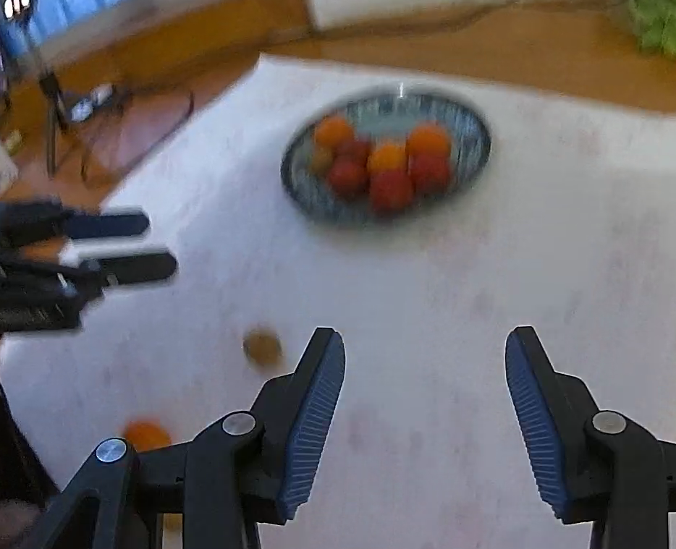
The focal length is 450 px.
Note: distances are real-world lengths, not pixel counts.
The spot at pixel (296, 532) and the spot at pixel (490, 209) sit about 9.9 inches from each other.
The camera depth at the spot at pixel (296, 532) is 8.5 inches.
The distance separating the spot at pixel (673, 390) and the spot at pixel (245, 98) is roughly 20.5 inches.
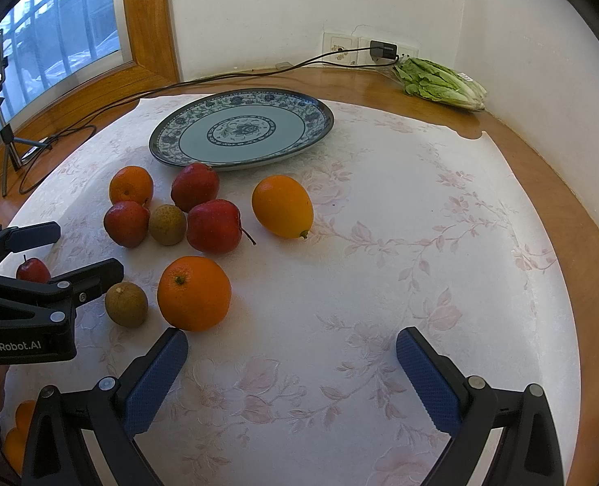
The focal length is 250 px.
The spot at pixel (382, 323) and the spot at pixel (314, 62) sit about 22.9 inches from each other.
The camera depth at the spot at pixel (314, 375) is 3.8 inches.
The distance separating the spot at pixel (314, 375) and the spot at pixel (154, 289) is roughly 3.7 inches.
